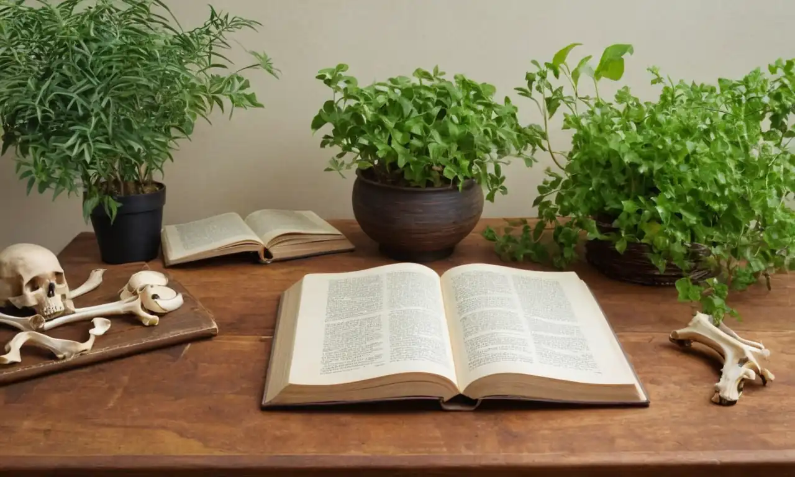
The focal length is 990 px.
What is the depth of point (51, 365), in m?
1.055
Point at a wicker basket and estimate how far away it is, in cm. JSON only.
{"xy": [641, 261], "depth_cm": 129.9}
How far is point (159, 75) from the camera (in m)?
1.229
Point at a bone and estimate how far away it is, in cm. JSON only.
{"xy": [107, 311], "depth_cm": 115.2}
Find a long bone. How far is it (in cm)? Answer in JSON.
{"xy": [129, 306], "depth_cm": 115.7}
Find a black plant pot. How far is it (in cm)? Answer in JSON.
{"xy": [416, 218], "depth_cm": 132.5}
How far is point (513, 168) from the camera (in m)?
1.683
